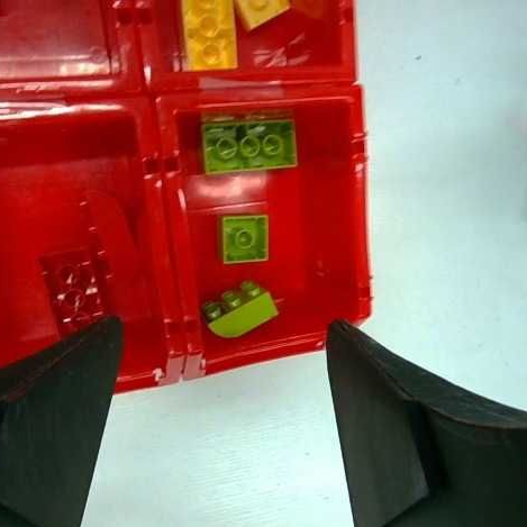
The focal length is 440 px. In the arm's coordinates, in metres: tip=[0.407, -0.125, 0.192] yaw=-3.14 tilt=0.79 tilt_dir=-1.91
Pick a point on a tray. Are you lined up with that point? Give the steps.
Tray: pixel (360, 202)
Where the gripper would land if it went straight down: (172, 282)
Gap right in the image ≈ 0.112 m
Gap up in the image ≈ 0.043 m
Image right, in the arm's axes = (cos(yaw), sin(yaw)) = (cos(-3.14), sin(-3.14)) = (-1.000, -0.002)
Image up, in the arm's axes = (-sin(yaw), cos(yaw)) = (0.002, -1.000)
Move = gap right * image right + gap up * image up = 0.112 * (-1.000, -0.002) + 0.043 * (0.002, -1.000) = (-0.112, -0.043) m
Goal = tip + move = (0.407, -0.125) + (-0.112, -0.043) = (0.295, -0.168) m
Length of the move = sqrt((-0.112)^2 + (-0.043)^2) = 0.120 m
Lined up (within 0.02 m)? 0.120 >= 0.02, so no
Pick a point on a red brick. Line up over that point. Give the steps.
Red brick: pixel (73, 289)
Where the gripper would land if it went straight down: (172, 282)
Gap right in the image ≈ -0.052 m
Gap up in the image ≈ -0.011 m
Image right, in the arm's axes = (cos(yaw), sin(yaw)) = (cos(-3.14), sin(-3.14)) = (-1.000, -0.002)
Image up, in the arm's axes = (-sin(yaw), cos(yaw)) = (0.002, -1.000)
Move = gap right * image right + gap up * image up = -0.052 * (-1.000, -0.002) + (-0.011) * (0.002, -1.000) = (0.052, 0.011) m
Goal = tip + move = (0.407, -0.125) + (0.052, 0.011) = (0.459, -0.114) m
Length of the move = sqrt(0.052^2 + 0.011^2) = 0.053 m
Lined up before the move (within 0.02 m)? 0.053 >= 0.02, so no
